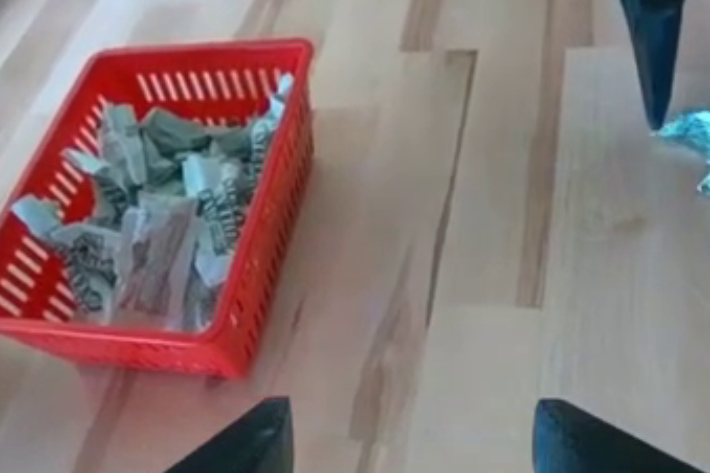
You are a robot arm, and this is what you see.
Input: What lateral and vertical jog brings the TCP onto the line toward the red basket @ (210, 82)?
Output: Needs 7.8 centimetres left and 4.7 centimetres up to point at the red basket @ (210, 82).
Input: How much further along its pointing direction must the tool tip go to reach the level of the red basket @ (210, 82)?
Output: Still 23.7 centimetres.
